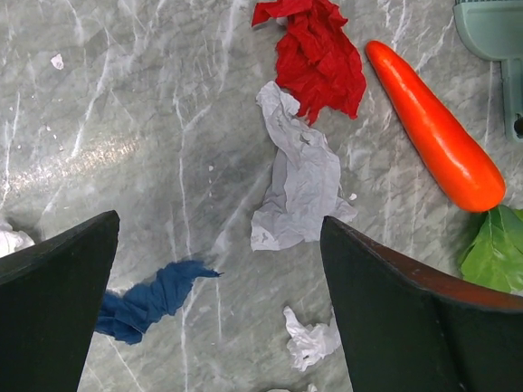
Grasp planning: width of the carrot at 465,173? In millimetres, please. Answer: 38 millimetres
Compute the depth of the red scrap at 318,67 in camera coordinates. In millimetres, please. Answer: 262 millimetres
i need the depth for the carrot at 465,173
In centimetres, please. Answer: 29.1 centimetres
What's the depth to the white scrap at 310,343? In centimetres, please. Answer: 27.8 centimetres
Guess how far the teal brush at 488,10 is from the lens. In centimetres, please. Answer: 32.3 centimetres
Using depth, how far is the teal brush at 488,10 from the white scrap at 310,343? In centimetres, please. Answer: 33.8 centimetres
